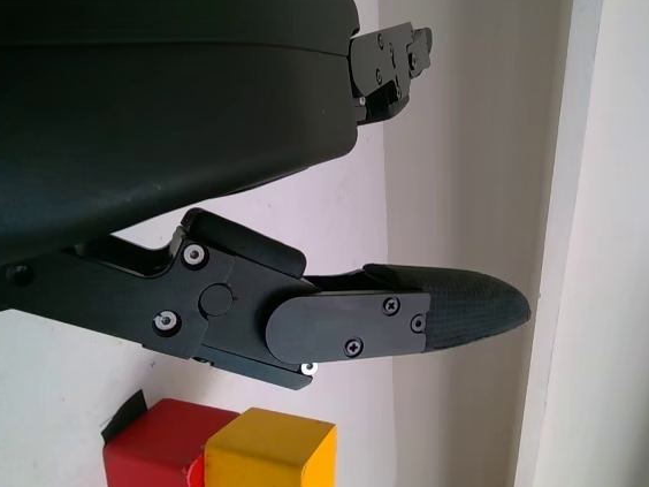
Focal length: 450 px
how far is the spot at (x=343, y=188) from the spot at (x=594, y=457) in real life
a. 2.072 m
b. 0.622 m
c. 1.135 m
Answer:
b
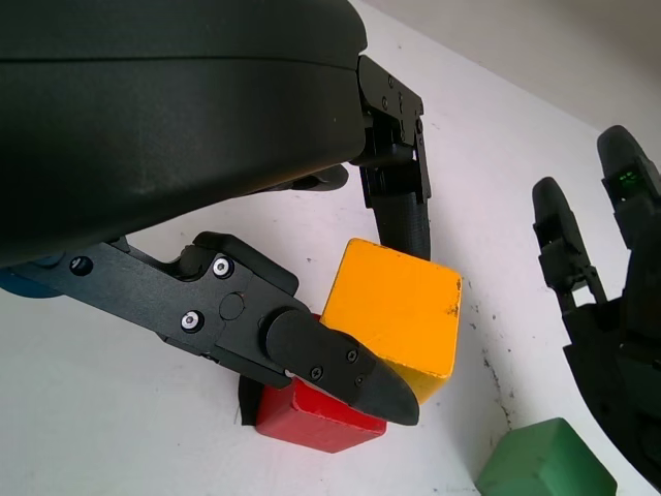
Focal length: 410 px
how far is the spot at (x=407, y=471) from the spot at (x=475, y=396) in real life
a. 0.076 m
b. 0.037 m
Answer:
a
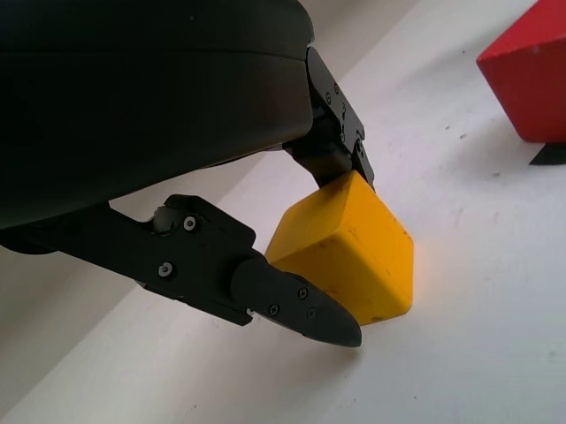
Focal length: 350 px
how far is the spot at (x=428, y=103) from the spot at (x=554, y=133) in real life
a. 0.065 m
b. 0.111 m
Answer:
b
